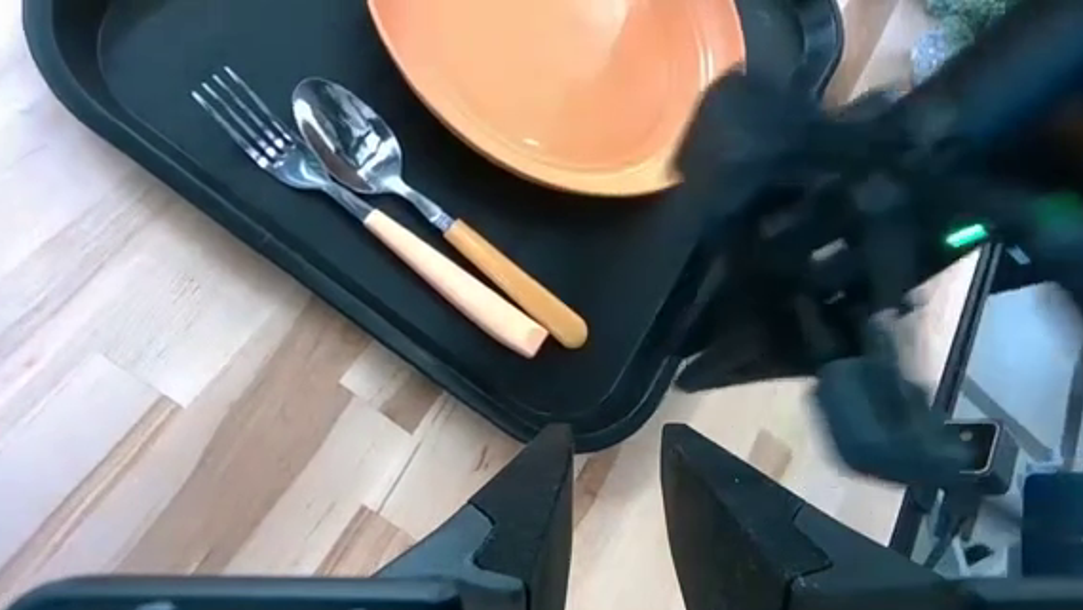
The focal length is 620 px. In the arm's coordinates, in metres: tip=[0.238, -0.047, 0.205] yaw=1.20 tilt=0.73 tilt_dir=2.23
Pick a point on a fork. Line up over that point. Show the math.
Fork: pixel (263, 137)
Where the gripper would land: (402, 492)
Offset right in the picture ≈ -0.083 m
Offset up in the picture ≈ 0.170 m
Picture right, in the arm's axes = (cos(yaw), sin(yaw)) = (cos(1.20), sin(1.20)) = (0.362, 0.932)
Picture up, in the arm's axes = (-sin(yaw), cos(yaw)) = (-0.932, 0.362)
Move = offset right * picture right + offset up * picture up = -0.083 * (0.362, 0.932) + 0.170 * (-0.932, 0.362) = (-0.188, -0.016) m
New position = tip + move = (0.238, -0.047) + (-0.188, -0.016) = (0.050, -0.063) m
Length of the move = sqrt((-0.188)^2 + (-0.016)^2) = 0.189 m
Lined up already (within 0.02 m)? 0.189 >= 0.02, so no
